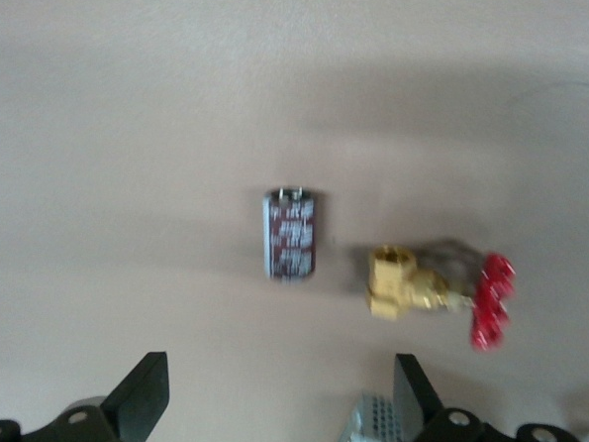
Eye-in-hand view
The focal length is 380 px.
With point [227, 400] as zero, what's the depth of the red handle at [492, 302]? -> roughly -11.4 cm
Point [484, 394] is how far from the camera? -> roughly 25.3 cm
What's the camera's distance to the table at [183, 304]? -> roughly 26.6 cm
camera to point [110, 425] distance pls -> roughly 10.7 cm
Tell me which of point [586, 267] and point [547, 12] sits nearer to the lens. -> point [547, 12]
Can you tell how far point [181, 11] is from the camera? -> roughly 19.8 cm
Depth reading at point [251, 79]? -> roughly 20.4 cm
